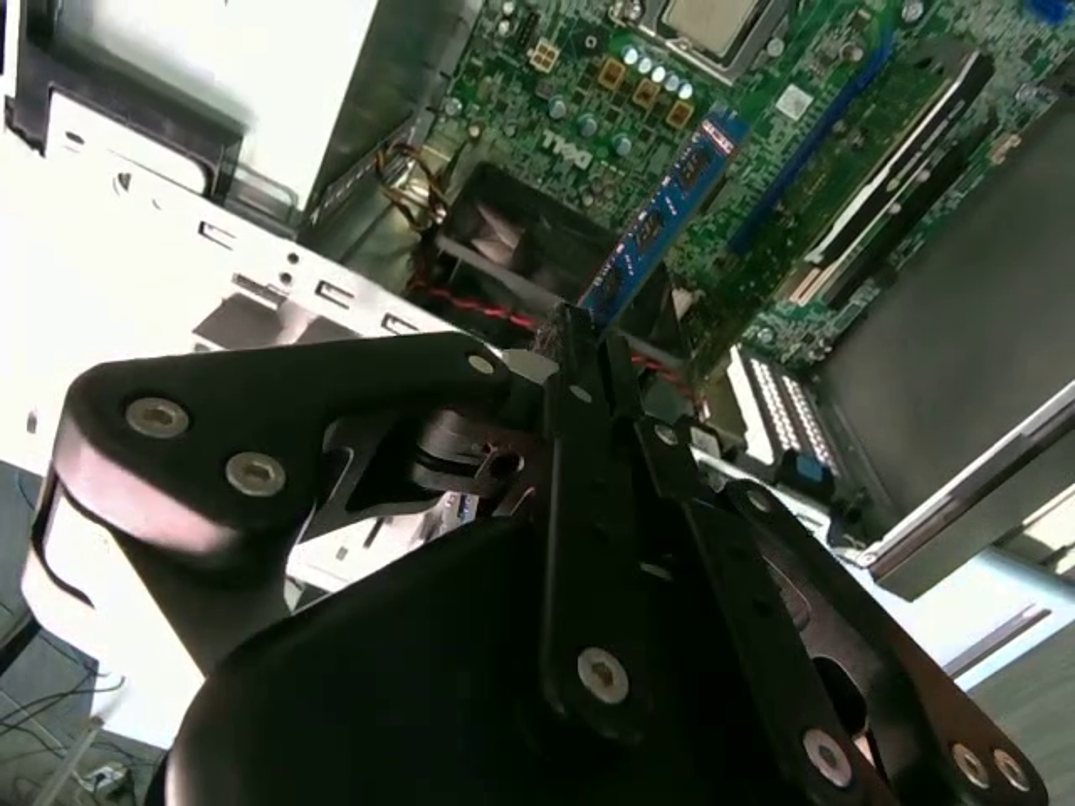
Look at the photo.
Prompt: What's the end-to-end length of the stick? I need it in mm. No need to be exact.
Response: 55 millimetres

